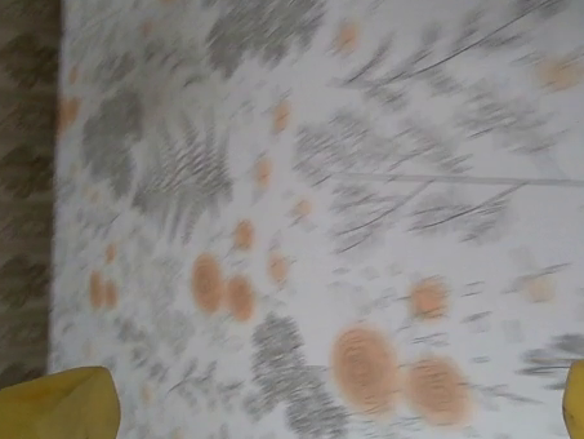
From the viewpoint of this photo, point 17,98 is 65.5 cm away.
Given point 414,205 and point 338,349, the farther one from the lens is point 338,349.
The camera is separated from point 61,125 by 60.2 cm.
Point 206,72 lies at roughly 34.9 cm from the camera.
